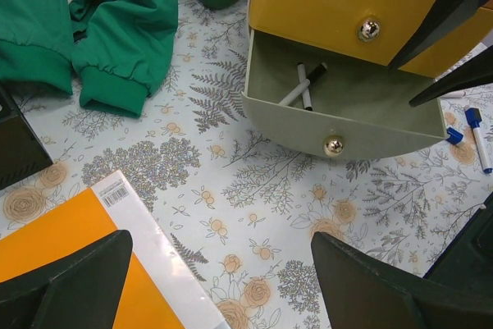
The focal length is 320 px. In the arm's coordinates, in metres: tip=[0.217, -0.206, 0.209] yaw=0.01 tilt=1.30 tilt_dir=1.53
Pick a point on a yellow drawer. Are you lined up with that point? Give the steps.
Yellow drawer: pixel (322, 24)
Going straight down, the gripper lands at: (188, 291)
Gap right in the picture ≈ 0.108 m
Gap up in the picture ≈ 0.240 m
Picture right, in the arm's axes = (cos(yaw), sin(yaw)) = (cos(0.01), sin(0.01)) = (1.000, 0.010)
Picture up, in the arm's axes = (-sin(yaw), cos(yaw)) = (-0.010, 1.000)
Move = gap right * picture right + gap up * picture up = 0.108 * (1.000, 0.010) + 0.240 * (-0.010, 1.000) = (0.106, 0.241) m
Goal = tip + move = (0.217, -0.206) + (0.106, 0.241) = (0.323, 0.035) m
Distance to move = sqrt(0.106^2 + 0.241^2) = 0.263 m
Lined up (within 0.02 m)? 0.263 >= 0.02, so no
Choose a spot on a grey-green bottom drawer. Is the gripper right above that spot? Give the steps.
Grey-green bottom drawer: pixel (360, 98)
Going straight down, the gripper lands at: (188, 291)
Gap right in the picture ≈ 0.202 m
Gap up in the picture ≈ 0.237 m
Picture right, in the arm's axes = (cos(yaw), sin(yaw)) = (cos(0.01), sin(0.01)) = (1.000, 0.010)
Picture up, in the arm's axes = (-sin(yaw), cos(yaw)) = (-0.010, 1.000)
Move = gap right * picture right + gap up * picture up = 0.202 * (1.000, 0.010) + 0.237 * (-0.010, 1.000) = (0.200, 0.239) m
Goal = tip + move = (0.217, -0.206) + (0.200, 0.239) = (0.417, 0.033) m
Distance to move = sqrt(0.200^2 + 0.239^2) = 0.312 m
Lined up (within 0.02 m)? 0.312 >= 0.02, so no
